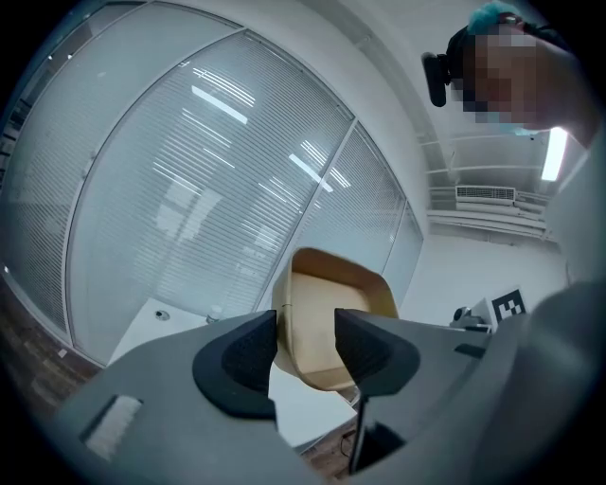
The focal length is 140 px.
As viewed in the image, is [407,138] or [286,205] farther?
[407,138]

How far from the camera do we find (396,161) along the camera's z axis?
1.195 metres

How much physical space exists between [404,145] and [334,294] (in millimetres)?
2001

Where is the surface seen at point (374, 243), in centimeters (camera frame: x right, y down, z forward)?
(62.4, 1.9, 118.8)

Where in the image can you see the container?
(331,314)

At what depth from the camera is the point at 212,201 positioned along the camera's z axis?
21.74 inches

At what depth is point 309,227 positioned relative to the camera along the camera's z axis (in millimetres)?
831

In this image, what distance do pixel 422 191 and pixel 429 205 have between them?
1.439 ft

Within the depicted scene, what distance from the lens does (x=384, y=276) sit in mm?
1350

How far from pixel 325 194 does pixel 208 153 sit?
66.0cm

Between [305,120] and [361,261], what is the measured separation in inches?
42.70

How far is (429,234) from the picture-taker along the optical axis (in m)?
1.963

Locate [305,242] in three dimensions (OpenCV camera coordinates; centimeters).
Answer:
(0.9, 0.2, 83.5)

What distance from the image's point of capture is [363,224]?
1.079 m

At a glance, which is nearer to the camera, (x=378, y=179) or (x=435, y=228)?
(x=378, y=179)

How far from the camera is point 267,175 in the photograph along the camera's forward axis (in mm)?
660

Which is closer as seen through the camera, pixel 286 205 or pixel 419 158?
pixel 286 205

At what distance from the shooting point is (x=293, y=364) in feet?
0.251
